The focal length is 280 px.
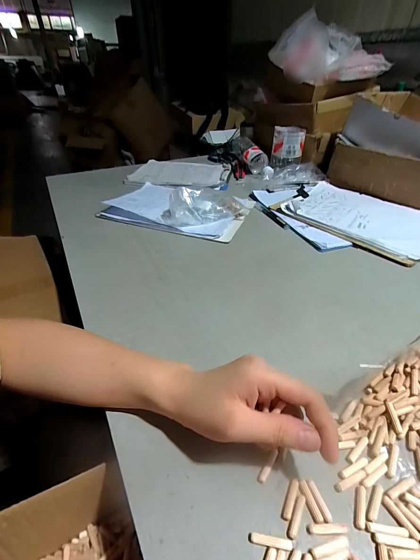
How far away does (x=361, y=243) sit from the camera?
1.741ft

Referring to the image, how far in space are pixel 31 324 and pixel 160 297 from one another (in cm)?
17.3

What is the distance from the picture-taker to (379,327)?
1.233ft

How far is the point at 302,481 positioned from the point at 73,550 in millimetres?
261

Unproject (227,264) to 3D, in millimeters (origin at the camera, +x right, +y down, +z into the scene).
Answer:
(30, -28, 487)

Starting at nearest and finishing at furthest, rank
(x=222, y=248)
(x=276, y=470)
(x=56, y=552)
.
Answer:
(x=276, y=470)
(x=56, y=552)
(x=222, y=248)

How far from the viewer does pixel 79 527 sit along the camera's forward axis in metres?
0.308

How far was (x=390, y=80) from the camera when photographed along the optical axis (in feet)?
2.472

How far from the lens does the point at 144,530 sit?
213 millimetres

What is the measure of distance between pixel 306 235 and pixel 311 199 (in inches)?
6.45

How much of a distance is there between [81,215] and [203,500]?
3.021ft

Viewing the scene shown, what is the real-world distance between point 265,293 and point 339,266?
153mm

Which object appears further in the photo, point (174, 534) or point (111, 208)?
point (111, 208)

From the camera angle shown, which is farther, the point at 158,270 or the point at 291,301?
the point at 158,270

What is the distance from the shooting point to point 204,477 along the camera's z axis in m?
0.243

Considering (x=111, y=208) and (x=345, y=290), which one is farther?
(x=111, y=208)

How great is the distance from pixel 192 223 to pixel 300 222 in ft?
0.772

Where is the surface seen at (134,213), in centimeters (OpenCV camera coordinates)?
(-17.4, -15.3, 63.9)

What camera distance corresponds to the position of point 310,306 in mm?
406

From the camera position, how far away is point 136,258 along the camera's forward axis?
51.5cm

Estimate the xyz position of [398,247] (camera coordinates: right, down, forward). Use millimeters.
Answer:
(348, -60, 516)

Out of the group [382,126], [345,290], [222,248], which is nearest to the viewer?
[345,290]

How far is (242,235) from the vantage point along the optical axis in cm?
57.7
